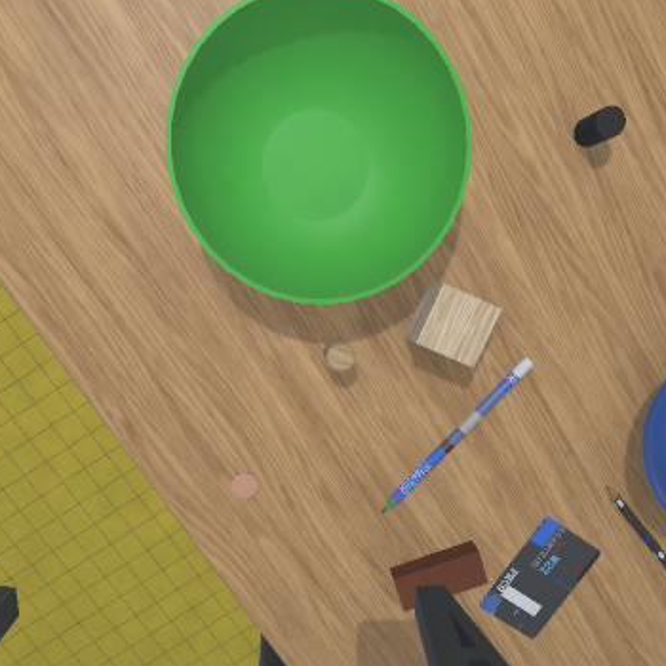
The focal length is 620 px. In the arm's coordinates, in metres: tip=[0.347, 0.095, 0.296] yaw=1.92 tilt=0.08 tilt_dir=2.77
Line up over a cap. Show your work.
Cap: pixel (600, 126)
Spot straight below the gripper: (260, 379)
Gap right in the image ≈ 0.210 m
Gap up in the image ≈ 0.159 m
Image right, in the arm's axes = (cos(yaw), sin(yaw)) = (cos(1.92), sin(1.92)) = (-0.342, 0.940)
Image up, in the arm's axes = (-sin(yaw), cos(yaw)) = (-0.940, -0.342)
Move = gap right × image right + gap up × image up = 0.210 × (-0.342, 0.940) + 0.159 × (-0.940, -0.342) = (-0.221, 0.143) m
Target = tip + move = (0.347, 0.095) + (-0.221, 0.143) = (0.126, 0.238) m
Distance to move = √((-0.221)² + 0.143²) = 0.263 m
Lined up already (within 0.02 m)? 0.263 ≥ 0.02, so no
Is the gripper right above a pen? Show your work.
Pen: pixel (459, 432)
Spot straight below the gripper: (260, 379)
Gap right in the image ≈ 0.137 m
Gap up in the image ≈ -0.038 m
Image right, in the arm's axes = (cos(yaw), sin(yaw)) = (cos(1.92), sin(1.92)) = (-0.342, 0.940)
Image up, in the arm's axes = (-sin(yaw), cos(yaw)) = (-0.940, -0.342)
Move = gap right × image right + gap up × image up = 0.137 × (-0.342, 0.940) + (-0.038) × (-0.940, -0.342) = (-0.011, 0.142) m
Target = tip + move = (0.347, 0.095) + (-0.011, 0.142) = (0.336, 0.237) m
Distance to move = √((-0.011)² + 0.142²) = 0.142 m
Lined up (within 0.02 m)? 0.142 ≥ 0.02, so no
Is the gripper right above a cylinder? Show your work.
Cylinder: pixel (339, 354)
Spot straight below the gripper: (260, 379)
Gap right in the image ≈ 0.051 m
Gap up in the image ≈ 0.021 m
Image right, in the arm's axes = (cos(yaw), sin(yaw)) = (cos(1.92), sin(1.92)) = (-0.342, 0.940)
Image up, in the arm's axes = (-sin(yaw), cos(yaw)) = (-0.940, -0.342)
Move = gap right × image right + gap up × image up = 0.051 × (-0.342, 0.940) + 0.021 × (-0.940, -0.342) = (-0.037, 0.041) m
Target = tip + move = (0.347, 0.095) + (-0.037, 0.041) = (0.310, 0.136) m
Distance to move = √((-0.037)² + 0.041²) = 0.055 m
Lined up (within 0.02 m)? 0.055 ≥ 0.02, so no
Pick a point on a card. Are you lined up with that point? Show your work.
Card: pixel (539, 577)
Spot straight below the gripper: (260, 379)
Gap right in the image ≈ 0.205 m
Gap up in the image ≈ -0.153 m
Image right, in the arm's axes = (cos(yaw), sin(yaw)) = (cos(1.92), sin(1.92)) = (-0.342, 0.940)
Image up, in the arm's axes = (-sin(yaw), cos(yaw)) = (-0.940, -0.342)
Move = gap right × image right + gap up × image up = 0.205 × (-0.342, 0.940) + (-0.153) × (-0.940, -0.342) = (0.074, 0.245) m
Target = tip + move = (0.347, 0.095) + (0.074, 0.245) = (0.421, 0.340) m
Distance to move = √(0.074² + 0.245²) = 0.256 m
Lined up (within 0.02 m)? 0.256 ≥ 0.02, so no
